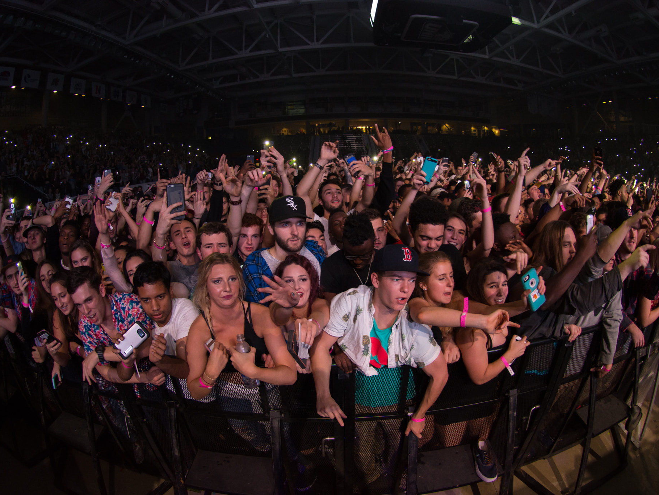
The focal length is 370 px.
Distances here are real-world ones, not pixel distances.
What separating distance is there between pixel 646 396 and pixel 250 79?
23216mm

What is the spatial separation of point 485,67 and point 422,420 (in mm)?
26772

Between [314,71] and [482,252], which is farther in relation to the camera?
[314,71]

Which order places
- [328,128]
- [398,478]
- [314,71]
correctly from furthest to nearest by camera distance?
[328,128], [314,71], [398,478]

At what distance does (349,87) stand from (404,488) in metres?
26.7

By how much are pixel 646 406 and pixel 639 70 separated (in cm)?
2093

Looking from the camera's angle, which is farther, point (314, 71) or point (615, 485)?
point (314, 71)

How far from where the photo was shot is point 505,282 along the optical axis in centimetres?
225

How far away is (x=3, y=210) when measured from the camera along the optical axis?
424 centimetres

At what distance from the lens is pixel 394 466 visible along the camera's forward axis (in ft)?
7.73

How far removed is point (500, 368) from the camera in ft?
6.90

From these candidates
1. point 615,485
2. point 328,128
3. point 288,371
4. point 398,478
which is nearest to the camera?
point 288,371

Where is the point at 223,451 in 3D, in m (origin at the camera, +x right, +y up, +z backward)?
(-0.70, -1.36, -2.46)

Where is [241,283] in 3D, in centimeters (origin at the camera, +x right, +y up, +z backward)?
(-54, -22, -227)

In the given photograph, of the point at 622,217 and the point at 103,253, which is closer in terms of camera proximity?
the point at 103,253

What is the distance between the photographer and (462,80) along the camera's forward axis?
80.0ft

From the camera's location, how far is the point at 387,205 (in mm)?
3759

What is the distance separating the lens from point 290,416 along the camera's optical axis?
2.13m

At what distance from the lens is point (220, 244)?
277 cm

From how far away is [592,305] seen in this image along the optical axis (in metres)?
2.31

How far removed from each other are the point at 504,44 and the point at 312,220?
19.6 m

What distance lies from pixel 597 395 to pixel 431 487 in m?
1.59

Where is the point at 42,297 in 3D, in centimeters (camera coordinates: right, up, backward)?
(-223, -39, -285)
